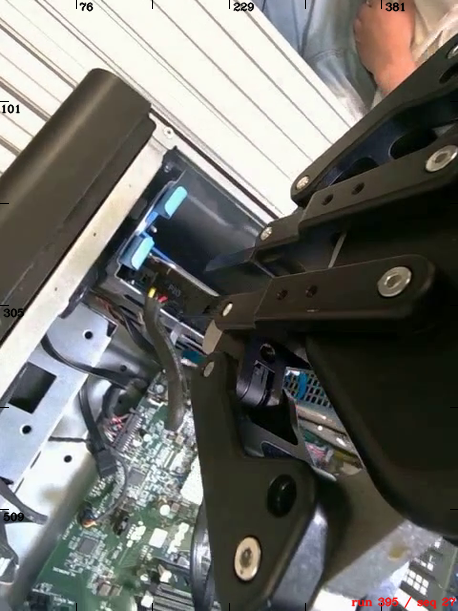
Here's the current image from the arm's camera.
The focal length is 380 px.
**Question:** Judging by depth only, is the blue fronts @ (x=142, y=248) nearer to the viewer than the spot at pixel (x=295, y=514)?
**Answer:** no

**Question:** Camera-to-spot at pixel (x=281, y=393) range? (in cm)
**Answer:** 10.4

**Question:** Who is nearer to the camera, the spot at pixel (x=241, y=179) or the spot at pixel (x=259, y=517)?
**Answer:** spot at pixel (x=259, y=517)

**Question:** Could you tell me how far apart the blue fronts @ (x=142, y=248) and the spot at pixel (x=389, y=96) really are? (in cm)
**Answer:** 12.1

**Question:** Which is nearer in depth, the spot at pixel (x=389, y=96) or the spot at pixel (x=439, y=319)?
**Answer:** spot at pixel (x=439, y=319)

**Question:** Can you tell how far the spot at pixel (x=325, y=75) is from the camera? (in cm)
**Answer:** 68.7

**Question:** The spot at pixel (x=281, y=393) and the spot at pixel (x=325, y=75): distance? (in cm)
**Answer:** 75.3

